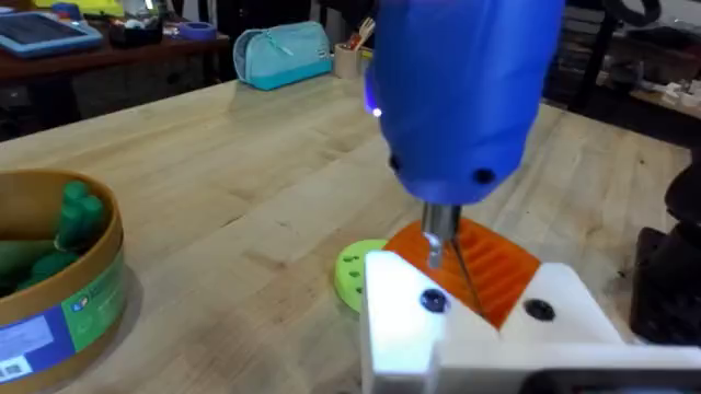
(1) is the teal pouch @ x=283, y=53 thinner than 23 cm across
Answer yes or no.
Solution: yes
